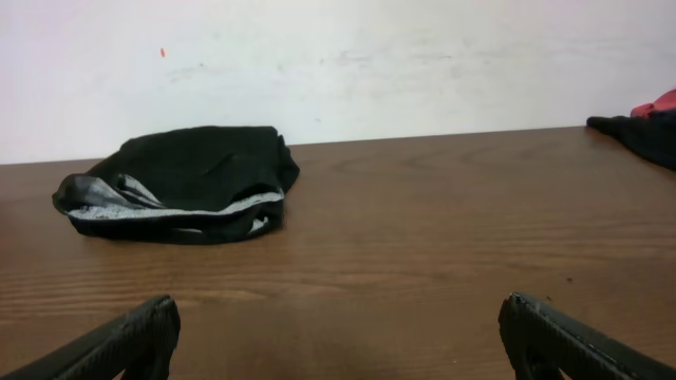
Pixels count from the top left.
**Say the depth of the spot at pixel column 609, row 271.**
33.3cm.

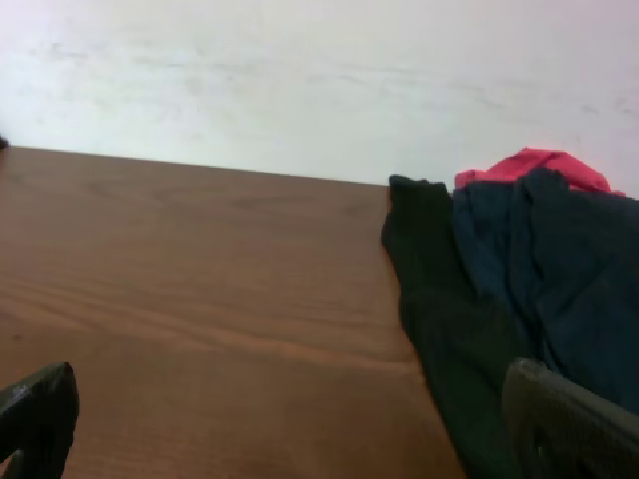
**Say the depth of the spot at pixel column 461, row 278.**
40.9cm.

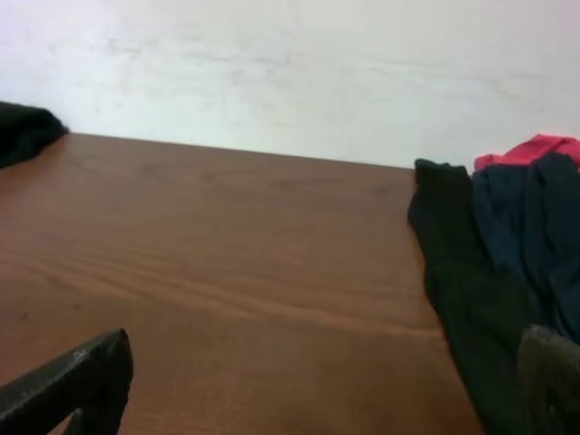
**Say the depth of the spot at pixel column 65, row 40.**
61.6cm.

